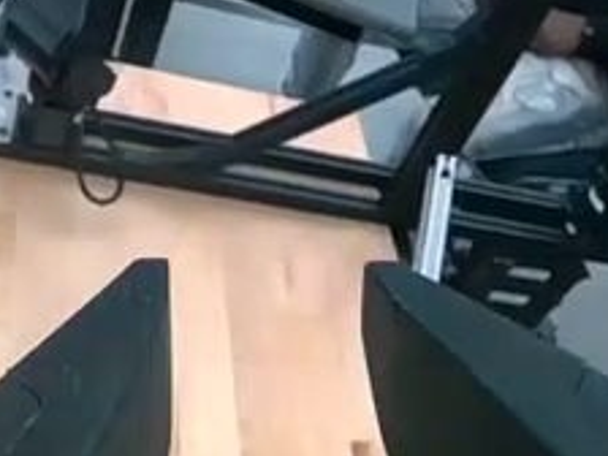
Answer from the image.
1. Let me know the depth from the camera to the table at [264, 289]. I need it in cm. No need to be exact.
I'd estimate 81 cm.
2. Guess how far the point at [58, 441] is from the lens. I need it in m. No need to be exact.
Maybe 0.06 m.
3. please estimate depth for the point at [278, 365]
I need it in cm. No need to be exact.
That's 75 cm.
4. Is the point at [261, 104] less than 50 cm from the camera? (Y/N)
N
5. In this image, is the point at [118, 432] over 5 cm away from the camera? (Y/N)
Y
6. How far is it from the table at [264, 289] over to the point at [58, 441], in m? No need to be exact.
0.74 m
